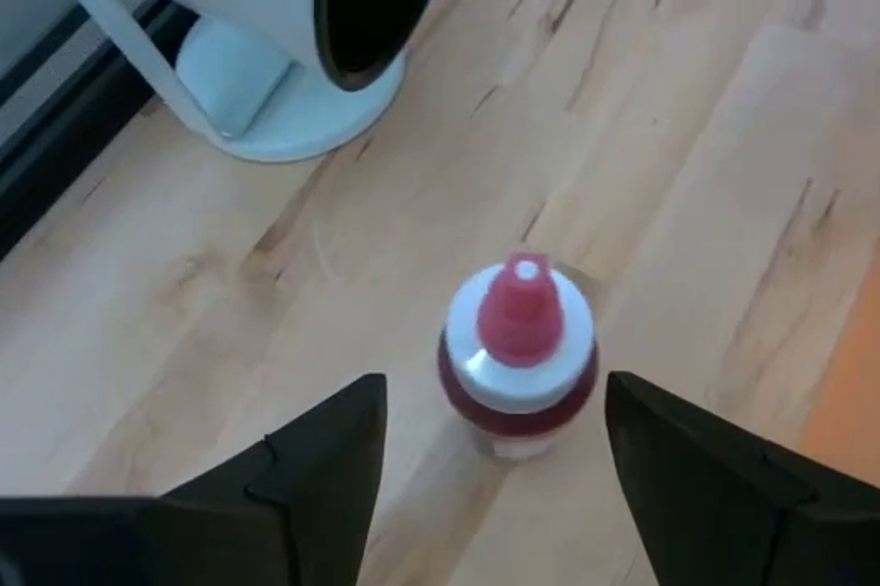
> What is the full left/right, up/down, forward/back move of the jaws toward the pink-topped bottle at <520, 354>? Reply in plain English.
3 mm right, 12 mm up and 5 mm back from the fingertips.
